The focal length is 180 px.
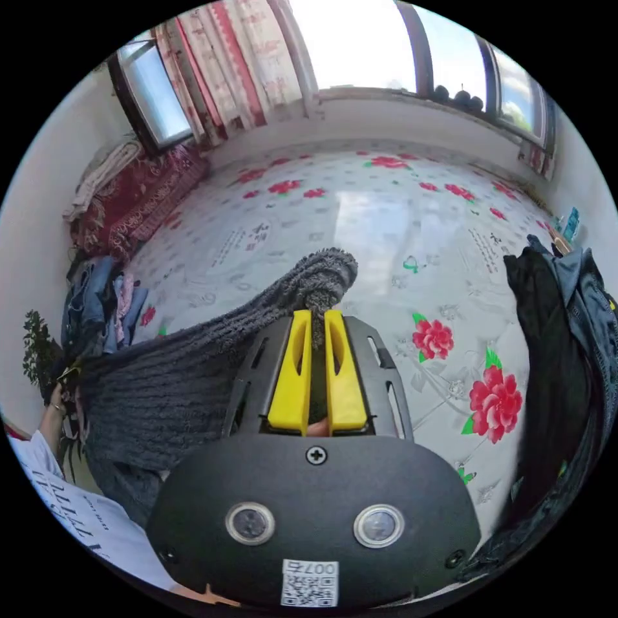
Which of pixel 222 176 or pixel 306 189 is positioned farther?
pixel 222 176

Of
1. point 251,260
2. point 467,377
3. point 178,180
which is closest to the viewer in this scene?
point 467,377

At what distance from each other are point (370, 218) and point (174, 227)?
95.8 cm

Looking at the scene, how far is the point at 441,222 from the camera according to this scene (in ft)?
1.43

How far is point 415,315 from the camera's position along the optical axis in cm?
31.6

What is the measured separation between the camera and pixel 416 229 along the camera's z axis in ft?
1.42

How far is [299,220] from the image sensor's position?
530mm

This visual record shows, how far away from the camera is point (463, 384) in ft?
0.77

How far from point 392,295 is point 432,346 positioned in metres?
0.12

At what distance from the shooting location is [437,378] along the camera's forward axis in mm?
251

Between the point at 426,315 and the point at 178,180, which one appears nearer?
the point at 426,315

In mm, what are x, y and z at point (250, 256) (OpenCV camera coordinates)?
(-163, -146, 487)

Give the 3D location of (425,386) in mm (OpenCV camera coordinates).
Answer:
(192, 127, 250)

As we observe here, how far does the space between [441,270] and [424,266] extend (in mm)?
43

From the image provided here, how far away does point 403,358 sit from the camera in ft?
0.93

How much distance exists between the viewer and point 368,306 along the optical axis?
34.4 cm

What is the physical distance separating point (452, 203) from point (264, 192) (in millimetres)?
758

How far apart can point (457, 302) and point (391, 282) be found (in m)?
0.15

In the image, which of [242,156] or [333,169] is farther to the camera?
[242,156]

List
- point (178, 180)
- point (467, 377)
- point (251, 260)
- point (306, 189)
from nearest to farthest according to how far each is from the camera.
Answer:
point (467, 377)
point (251, 260)
point (306, 189)
point (178, 180)

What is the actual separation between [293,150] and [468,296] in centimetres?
133.4

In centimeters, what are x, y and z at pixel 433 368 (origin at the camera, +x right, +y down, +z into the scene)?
(21.4, 9.9, 26.2)

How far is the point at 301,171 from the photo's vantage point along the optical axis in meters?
0.76
